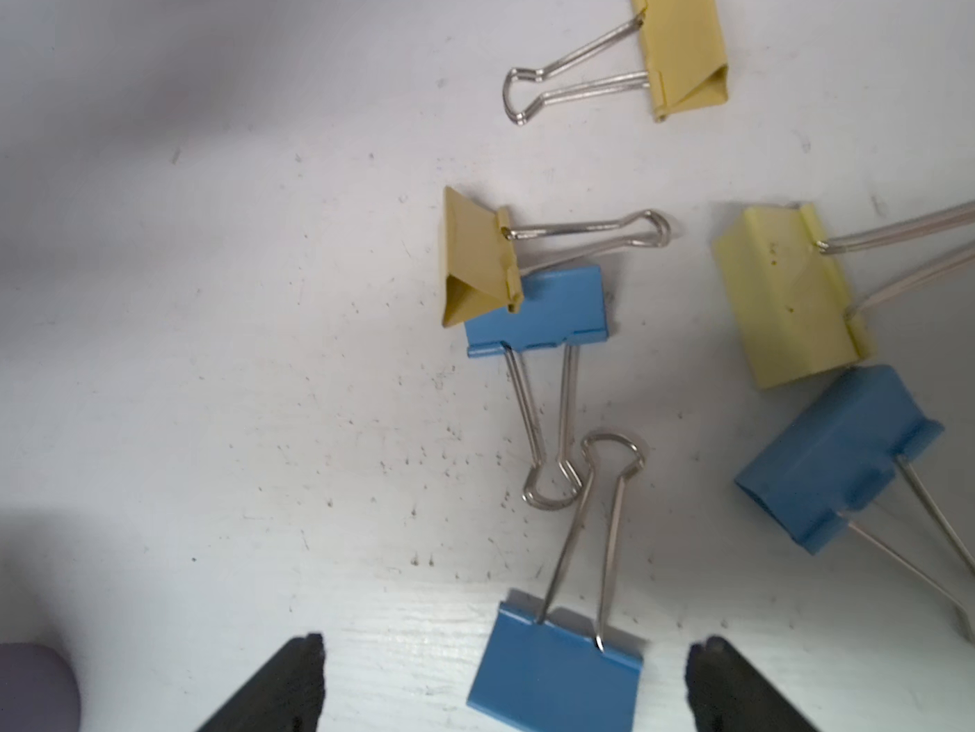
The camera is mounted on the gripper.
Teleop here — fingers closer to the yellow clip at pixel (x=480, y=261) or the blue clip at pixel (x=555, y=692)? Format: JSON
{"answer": "blue clip"}
